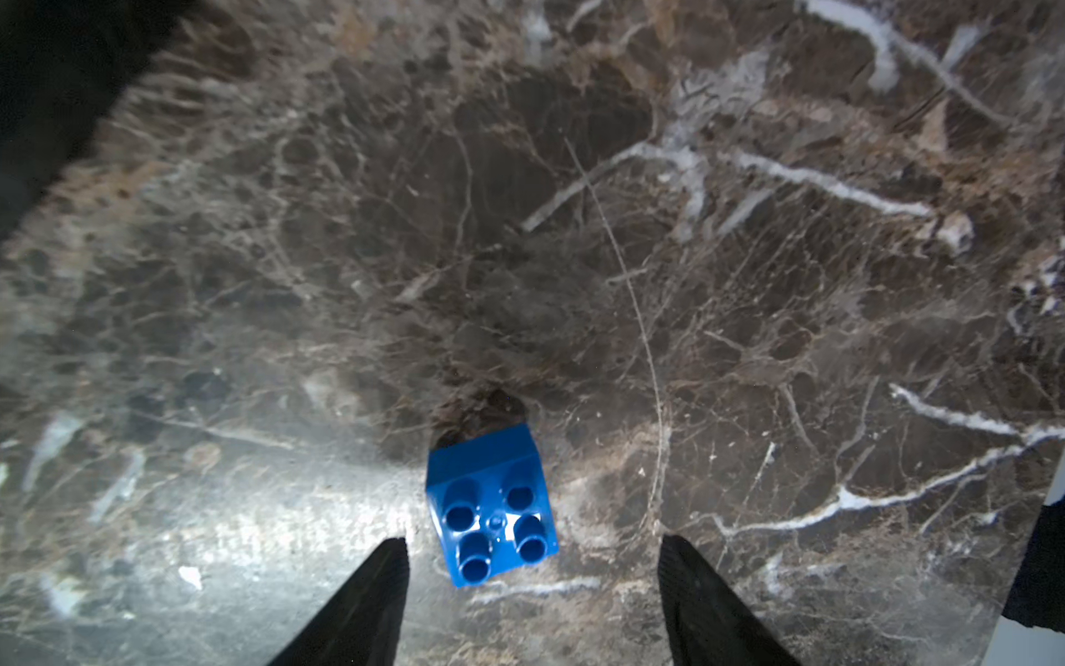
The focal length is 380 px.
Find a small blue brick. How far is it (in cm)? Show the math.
Position in the image: (486, 487)
Edge pixels: (434, 524), (546, 490)
Span in pixels = sqrt((546 - 434)^2 + (524 - 490)^2) = 117 px
Real span: about 3.1 cm
Depth = focal length * real span / span in pixels = 380 * 3.1 / 117 = 10.1 cm
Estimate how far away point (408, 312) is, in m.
0.106
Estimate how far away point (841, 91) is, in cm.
11.7
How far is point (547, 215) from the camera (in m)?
0.107
